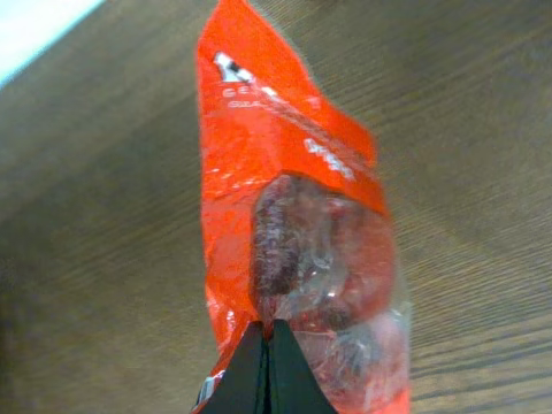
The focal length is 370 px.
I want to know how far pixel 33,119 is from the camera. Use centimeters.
about 37.2 centimeters
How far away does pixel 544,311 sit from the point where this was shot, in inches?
about 7.6 inches
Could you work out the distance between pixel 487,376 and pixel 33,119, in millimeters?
about 437 millimeters
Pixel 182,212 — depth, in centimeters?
about 28.8 centimeters
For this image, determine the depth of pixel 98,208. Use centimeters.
about 32.2 centimeters
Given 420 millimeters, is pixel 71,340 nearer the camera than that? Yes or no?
yes
